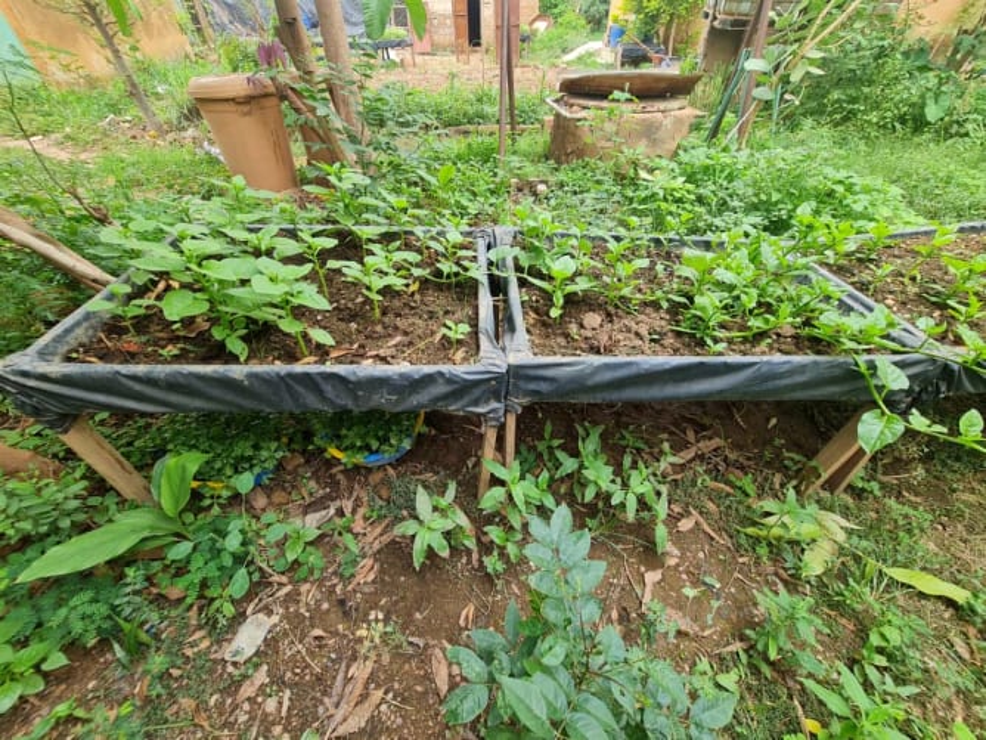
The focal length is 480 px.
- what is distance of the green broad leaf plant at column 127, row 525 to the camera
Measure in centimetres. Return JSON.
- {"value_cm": 104}
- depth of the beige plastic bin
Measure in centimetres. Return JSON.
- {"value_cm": 207}
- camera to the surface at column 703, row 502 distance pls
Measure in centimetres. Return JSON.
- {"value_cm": 133}
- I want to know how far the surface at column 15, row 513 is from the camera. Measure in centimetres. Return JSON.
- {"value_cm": 103}
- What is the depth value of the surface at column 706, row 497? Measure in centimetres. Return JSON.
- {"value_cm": 134}
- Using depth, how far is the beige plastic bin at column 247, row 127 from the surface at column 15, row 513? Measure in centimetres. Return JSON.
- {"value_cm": 170}
